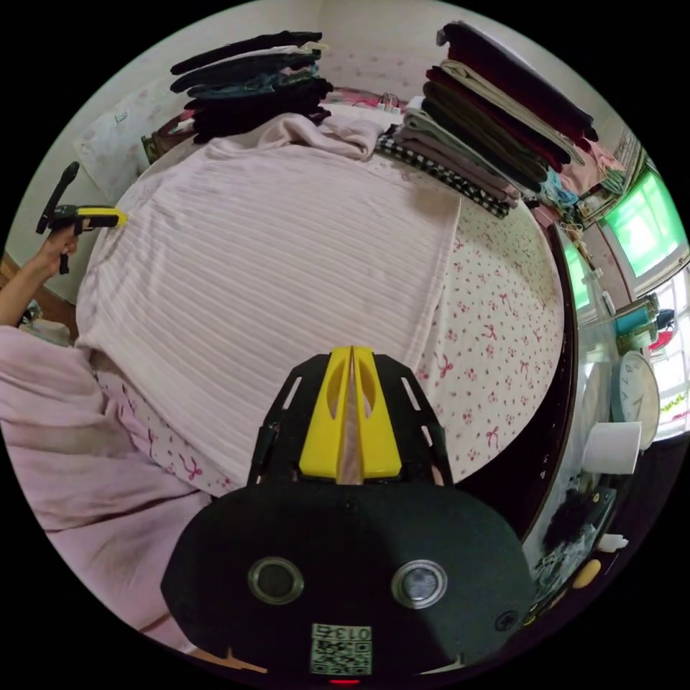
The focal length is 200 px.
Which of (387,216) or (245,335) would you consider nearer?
(245,335)

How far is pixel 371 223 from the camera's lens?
10.36 inches

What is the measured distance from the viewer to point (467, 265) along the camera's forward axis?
279mm

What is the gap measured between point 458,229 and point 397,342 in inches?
10.84

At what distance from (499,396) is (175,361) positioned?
16.74 inches

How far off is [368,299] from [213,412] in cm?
21.7

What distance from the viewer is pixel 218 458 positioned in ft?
0.575

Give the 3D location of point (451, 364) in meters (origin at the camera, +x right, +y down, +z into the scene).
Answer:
(0.135, 0.018, 0.233)

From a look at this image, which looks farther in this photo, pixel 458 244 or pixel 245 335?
pixel 458 244

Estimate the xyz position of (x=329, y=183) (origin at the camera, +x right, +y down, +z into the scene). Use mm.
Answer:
(-27, -287, 278)

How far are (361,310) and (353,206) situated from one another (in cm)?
18.3

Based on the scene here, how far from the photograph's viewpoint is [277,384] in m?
0.196

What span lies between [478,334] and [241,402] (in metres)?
0.313

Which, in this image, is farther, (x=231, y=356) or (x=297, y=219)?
(x=297, y=219)

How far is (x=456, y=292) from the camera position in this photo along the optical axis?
0.261 metres

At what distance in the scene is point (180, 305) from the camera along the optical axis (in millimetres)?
200

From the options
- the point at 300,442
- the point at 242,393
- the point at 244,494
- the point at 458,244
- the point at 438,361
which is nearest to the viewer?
the point at 244,494

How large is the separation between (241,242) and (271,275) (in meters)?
0.077

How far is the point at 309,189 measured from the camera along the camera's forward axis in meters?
0.268

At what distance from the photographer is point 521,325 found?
0.268 m

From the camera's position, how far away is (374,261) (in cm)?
24.5

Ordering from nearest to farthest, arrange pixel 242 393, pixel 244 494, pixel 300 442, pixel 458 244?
pixel 244 494 → pixel 300 442 → pixel 242 393 → pixel 458 244

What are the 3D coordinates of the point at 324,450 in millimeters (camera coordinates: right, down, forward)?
(-7, 35, 64)
